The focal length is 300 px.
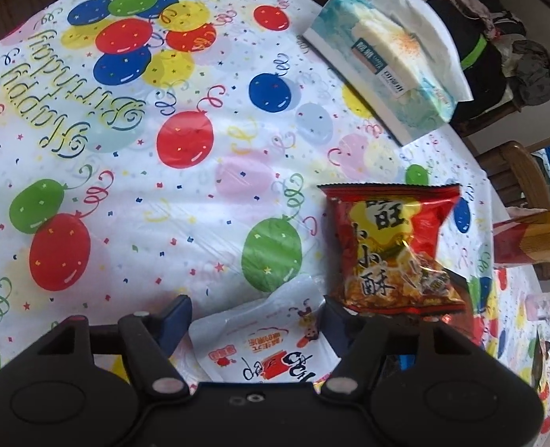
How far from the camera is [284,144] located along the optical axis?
0.745ft

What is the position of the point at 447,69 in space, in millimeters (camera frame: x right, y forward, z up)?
(166, 217, 147)

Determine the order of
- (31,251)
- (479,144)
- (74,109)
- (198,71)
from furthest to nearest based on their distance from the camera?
(479,144)
(198,71)
(74,109)
(31,251)

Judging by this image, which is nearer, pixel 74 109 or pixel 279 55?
pixel 74 109

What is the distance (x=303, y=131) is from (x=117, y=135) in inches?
5.78

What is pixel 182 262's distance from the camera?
17.7cm

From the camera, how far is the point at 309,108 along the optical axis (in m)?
0.25

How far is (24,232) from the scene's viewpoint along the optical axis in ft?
0.44

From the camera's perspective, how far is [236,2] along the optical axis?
0.25m

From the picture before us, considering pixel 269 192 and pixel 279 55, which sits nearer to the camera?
pixel 269 192

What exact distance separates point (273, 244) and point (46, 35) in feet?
0.89

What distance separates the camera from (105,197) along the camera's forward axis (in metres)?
0.16

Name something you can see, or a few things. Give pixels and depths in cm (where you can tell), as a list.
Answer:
- white pouch (258, 343)
- red snack bag (393, 248): 17.0 cm

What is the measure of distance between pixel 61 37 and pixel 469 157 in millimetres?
516

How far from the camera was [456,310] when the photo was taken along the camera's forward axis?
16.3 centimetres

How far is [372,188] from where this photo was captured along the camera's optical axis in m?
0.20

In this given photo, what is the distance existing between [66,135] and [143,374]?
0.18 meters

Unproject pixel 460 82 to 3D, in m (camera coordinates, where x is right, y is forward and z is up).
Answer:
(0.180, 0.218, 0.135)
